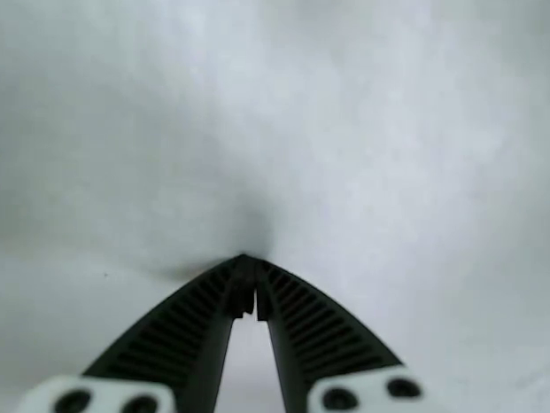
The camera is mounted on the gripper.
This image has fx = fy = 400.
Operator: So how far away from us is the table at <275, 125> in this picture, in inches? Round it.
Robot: Approx. 5 inches.
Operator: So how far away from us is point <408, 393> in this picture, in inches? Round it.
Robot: Approx. 3 inches.
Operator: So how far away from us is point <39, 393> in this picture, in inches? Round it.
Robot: Approx. 3 inches.
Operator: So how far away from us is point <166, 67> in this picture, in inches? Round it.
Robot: Approx. 4 inches.
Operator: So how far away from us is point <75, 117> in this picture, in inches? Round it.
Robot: Approx. 4 inches.
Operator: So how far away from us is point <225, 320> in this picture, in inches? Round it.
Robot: Approx. 4 inches.
